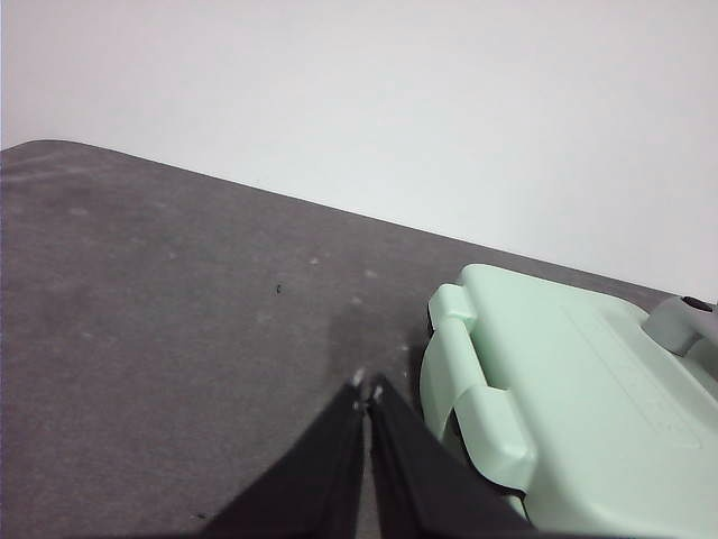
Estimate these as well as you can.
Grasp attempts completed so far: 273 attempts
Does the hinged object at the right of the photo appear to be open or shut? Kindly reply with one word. Shut
What's the front-to-back distance from the spot at pixel 583,405 to the table at pixel 169,316, relative to the camera? Use a full sentence. The front-to-back separation from the spot at pixel 583,405 back to the table at pixel 169,316 is 12.3 centimeters.
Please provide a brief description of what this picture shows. The picture shows a pale mint-green, hinged object with a grey part at the right, resting on a dark surface against a plain white background, with the blurred dark tips of a gripper at the bottom.
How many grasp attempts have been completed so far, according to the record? 273 attempts
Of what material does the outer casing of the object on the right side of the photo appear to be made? Smooth, hard plastic
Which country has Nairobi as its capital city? Nairobi is the capital city of Kenya.
